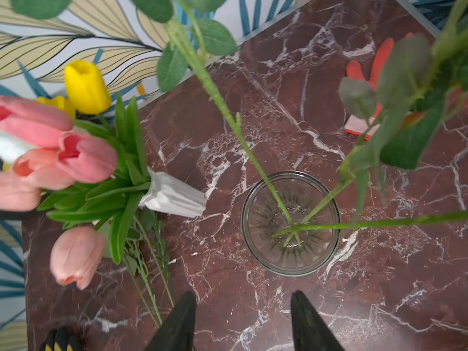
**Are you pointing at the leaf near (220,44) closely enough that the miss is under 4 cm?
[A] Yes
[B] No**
B

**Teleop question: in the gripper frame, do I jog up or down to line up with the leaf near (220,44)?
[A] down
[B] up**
B

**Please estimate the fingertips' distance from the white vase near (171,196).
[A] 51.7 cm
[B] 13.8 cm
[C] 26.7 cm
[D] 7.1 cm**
C

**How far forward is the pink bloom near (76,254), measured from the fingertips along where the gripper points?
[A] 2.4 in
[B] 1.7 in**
A

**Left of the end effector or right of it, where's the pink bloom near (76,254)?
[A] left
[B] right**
A

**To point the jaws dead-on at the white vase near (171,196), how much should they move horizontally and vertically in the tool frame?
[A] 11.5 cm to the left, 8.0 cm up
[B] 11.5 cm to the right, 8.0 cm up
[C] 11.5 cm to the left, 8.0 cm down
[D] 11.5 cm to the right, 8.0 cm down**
C

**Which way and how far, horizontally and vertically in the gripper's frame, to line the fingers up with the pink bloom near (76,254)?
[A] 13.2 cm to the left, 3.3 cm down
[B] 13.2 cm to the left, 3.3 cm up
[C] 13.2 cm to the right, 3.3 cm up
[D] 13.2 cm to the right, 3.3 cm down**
A

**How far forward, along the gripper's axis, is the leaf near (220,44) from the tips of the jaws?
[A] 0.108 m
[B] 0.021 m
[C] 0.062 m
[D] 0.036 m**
A

